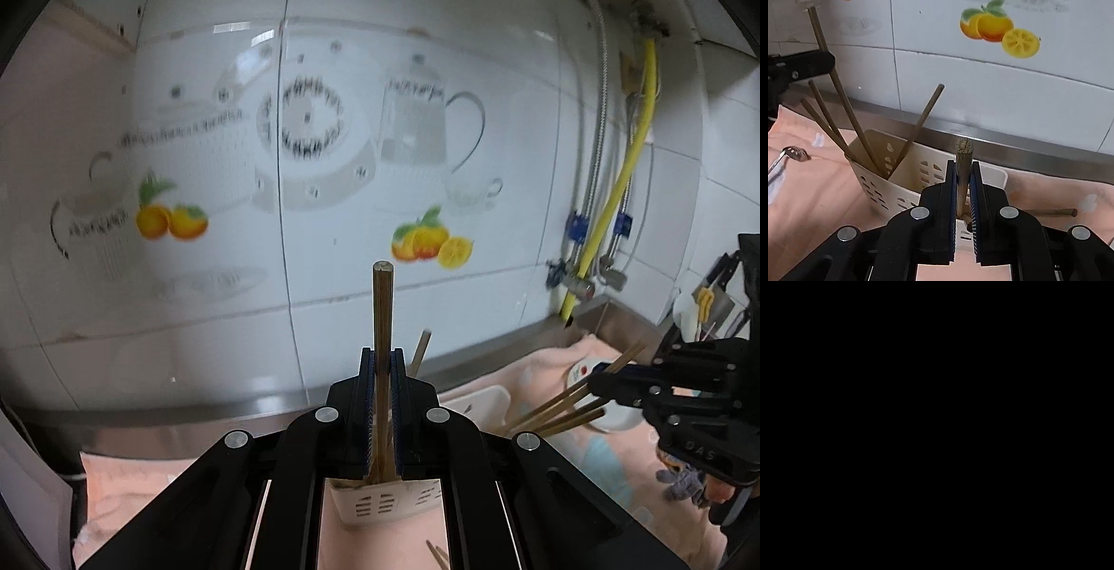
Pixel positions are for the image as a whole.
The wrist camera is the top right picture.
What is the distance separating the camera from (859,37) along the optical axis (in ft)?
1.07

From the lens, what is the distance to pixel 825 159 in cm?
44.3

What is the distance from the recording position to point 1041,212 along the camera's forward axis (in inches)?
14.14

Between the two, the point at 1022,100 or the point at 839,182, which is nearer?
the point at 1022,100

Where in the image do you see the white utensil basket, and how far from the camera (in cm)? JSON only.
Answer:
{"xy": [899, 178], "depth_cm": 30.7}

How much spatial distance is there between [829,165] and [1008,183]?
0.34m

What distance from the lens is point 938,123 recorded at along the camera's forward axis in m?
0.37

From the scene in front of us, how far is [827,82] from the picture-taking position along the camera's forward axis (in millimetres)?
423

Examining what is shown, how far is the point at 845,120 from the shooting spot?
42.9cm

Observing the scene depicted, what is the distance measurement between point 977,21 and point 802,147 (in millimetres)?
444

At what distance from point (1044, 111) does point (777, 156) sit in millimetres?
526

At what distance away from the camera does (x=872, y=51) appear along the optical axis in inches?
13.13

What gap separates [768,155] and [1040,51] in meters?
0.55

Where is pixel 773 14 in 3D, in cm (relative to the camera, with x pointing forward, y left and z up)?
(35.6, 37.5, 25.3)

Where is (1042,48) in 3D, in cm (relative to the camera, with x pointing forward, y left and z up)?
(24.2, -12.0, 10.7)

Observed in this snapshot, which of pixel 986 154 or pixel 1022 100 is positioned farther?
pixel 986 154

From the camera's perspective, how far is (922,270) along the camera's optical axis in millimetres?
307

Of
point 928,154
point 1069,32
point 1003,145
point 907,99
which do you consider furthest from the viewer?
point 907,99
